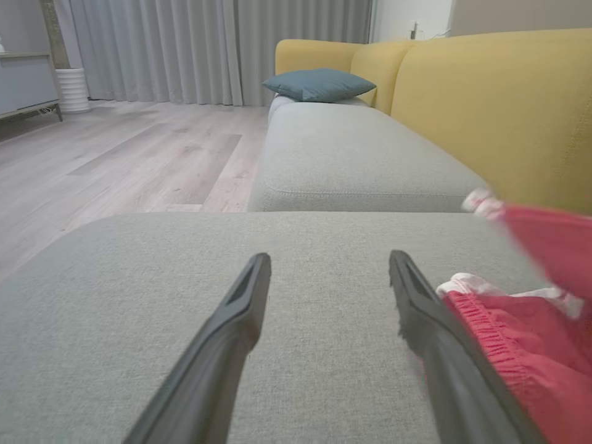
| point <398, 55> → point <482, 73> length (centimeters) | 82.7 |
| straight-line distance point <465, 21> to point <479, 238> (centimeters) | 157.1 |
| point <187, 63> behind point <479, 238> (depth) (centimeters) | 305.2 |
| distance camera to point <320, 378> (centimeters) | 20.5 |
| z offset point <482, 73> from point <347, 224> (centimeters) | 37.8 |
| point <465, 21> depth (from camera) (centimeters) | 141.0 |
